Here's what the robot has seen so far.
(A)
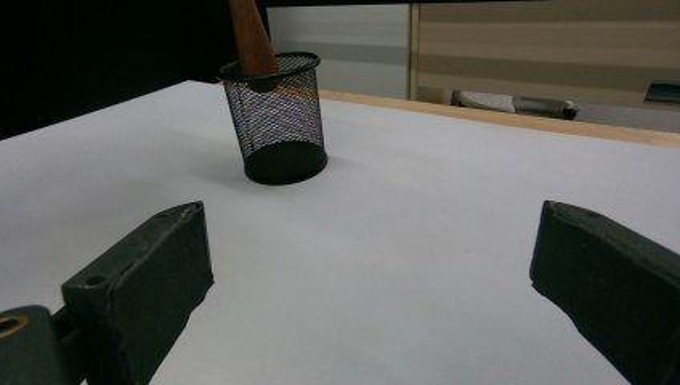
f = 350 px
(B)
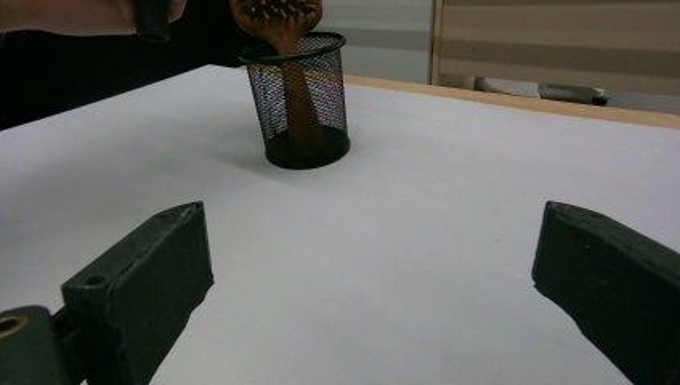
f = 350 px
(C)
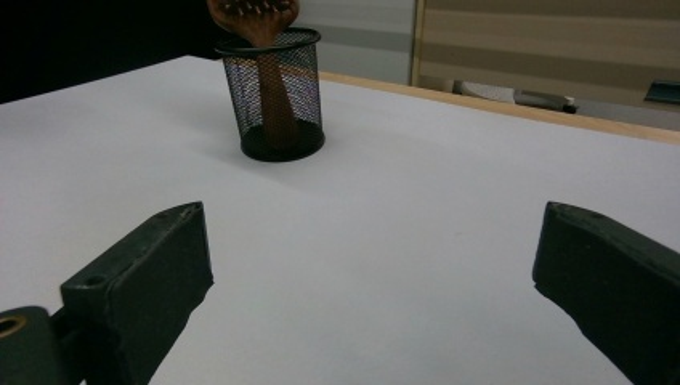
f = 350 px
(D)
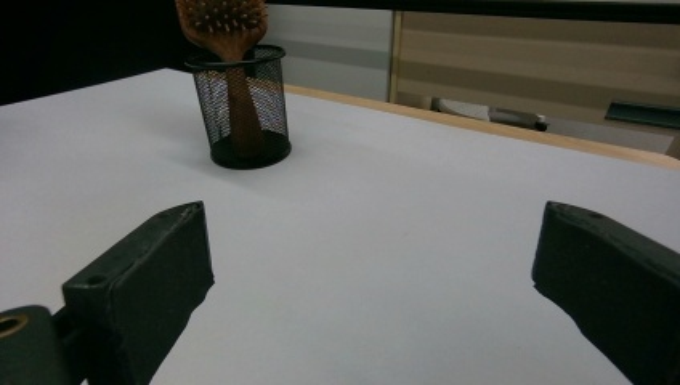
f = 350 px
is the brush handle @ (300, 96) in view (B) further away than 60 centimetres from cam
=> No
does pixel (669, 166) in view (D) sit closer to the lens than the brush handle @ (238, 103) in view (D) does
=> No
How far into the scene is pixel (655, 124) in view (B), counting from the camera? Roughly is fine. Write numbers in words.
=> Thirty-five centimetres
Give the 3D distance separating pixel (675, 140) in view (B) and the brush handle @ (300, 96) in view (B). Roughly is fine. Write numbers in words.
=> Thirty-two centimetres
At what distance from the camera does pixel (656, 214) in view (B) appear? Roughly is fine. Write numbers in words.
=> Twenty-three centimetres
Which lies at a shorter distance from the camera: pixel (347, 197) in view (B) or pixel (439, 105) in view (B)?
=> Pixel (347, 197) in view (B)
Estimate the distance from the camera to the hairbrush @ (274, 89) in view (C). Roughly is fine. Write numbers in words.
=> Twenty-nine centimetres
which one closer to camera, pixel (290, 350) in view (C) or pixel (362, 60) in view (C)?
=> Pixel (290, 350) in view (C)
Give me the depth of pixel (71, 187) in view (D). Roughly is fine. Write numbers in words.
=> Thirty-one centimetres
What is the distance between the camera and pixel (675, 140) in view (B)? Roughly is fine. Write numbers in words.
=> Thirty centimetres
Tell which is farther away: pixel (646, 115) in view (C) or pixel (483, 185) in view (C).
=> Pixel (646, 115) in view (C)
